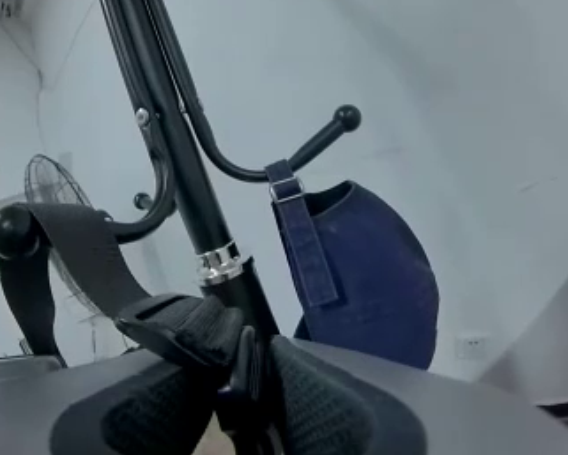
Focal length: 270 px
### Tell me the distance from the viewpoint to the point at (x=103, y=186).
1369 mm

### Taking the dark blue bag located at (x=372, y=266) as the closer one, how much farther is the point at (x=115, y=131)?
948 mm

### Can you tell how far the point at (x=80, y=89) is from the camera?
1164 mm

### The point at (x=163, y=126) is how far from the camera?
167 mm

